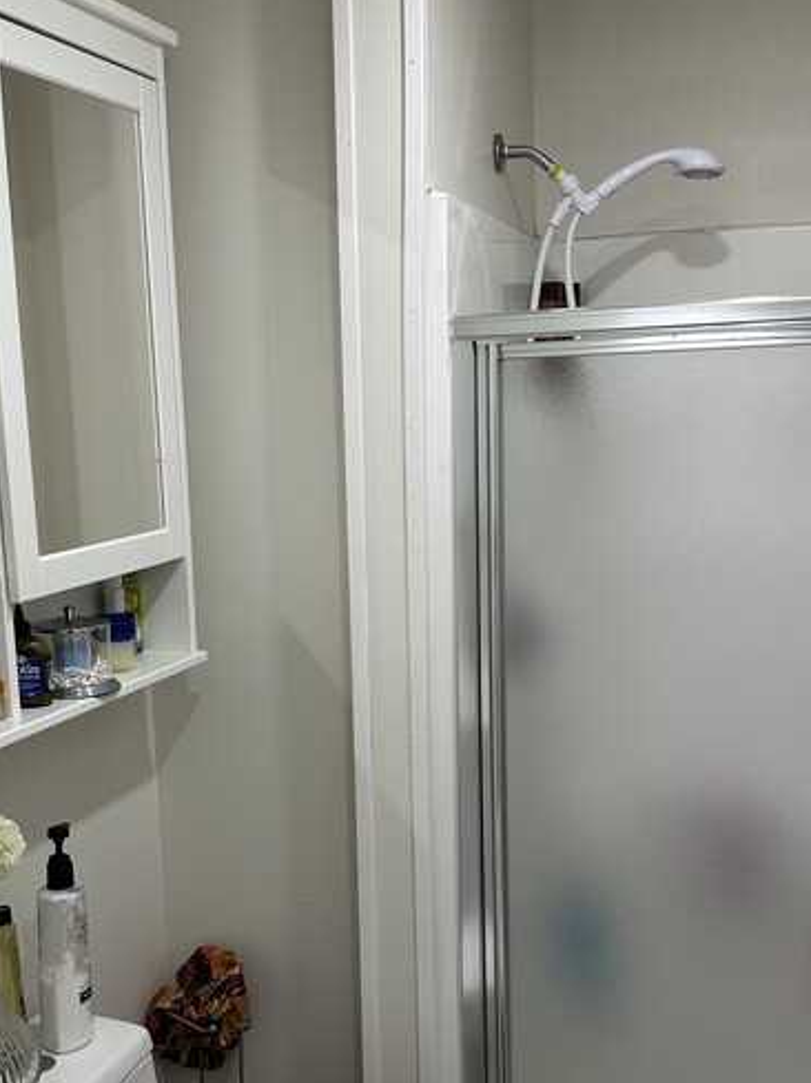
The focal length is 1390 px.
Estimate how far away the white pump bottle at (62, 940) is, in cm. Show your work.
Edges: (62, 823), (66, 1056)
True size ≈ 31.8 cm
Apparent size = √((66 − 62)² + (1056 − 823)²) = 233 px
Depth = focal length × true size / apparent size = 1390 × 31.8 / 233 = 189.7 cm
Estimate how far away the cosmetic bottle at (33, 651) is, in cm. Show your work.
Edges: (22, 607), (28, 709)
True size ≈ 13.4 cm
Apparent size = √((28 − 22)² + (709 − 607)²) = 102 px
Depth = focal length × true size / apparent size = 1390 × 13.4 / 102 = 182.6 cm
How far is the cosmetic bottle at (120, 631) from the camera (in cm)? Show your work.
Edges: (115, 577), (127, 672)
True size ≈ 14.1 cm
Apparent size = √((127 − 115)² + (672 − 577)²) = 96 px
Depth = focal length × true size / apparent size = 1390 × 14.1 / 96 = 204.2 cm
